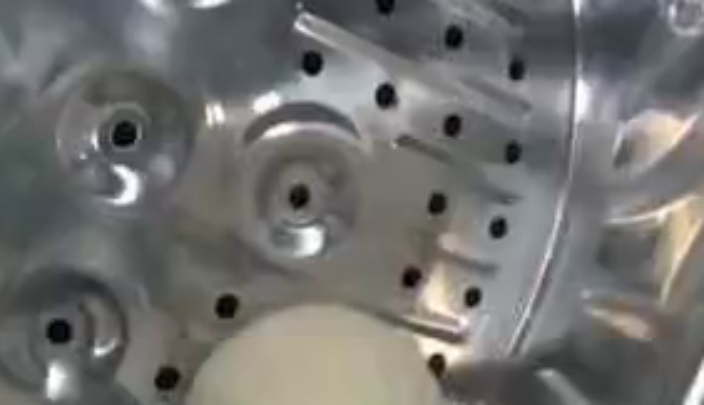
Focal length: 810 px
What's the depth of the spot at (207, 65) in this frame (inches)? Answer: Roughly 8in.
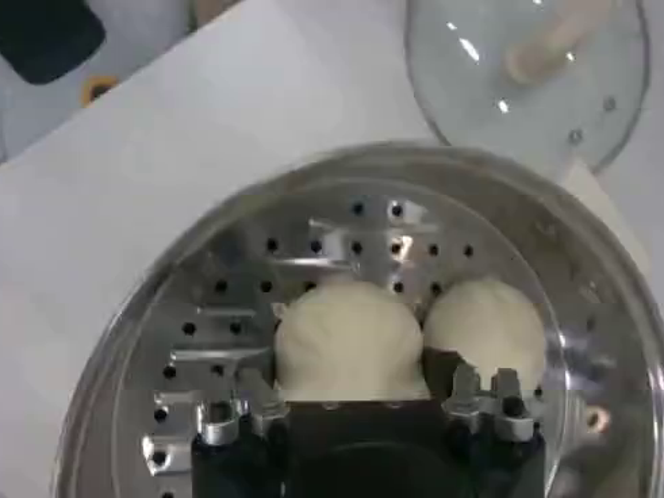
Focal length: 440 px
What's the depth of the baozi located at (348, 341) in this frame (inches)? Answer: Roughly 7in.
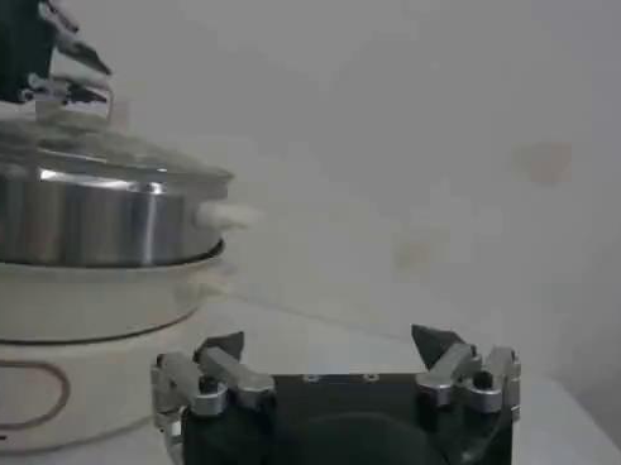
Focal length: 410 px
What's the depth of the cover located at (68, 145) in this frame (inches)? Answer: Roughly 11in.
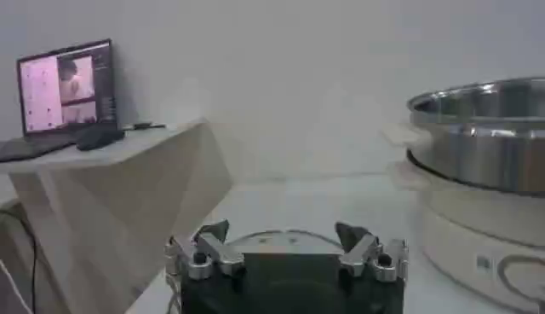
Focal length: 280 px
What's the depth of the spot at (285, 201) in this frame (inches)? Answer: Roughly 27in.
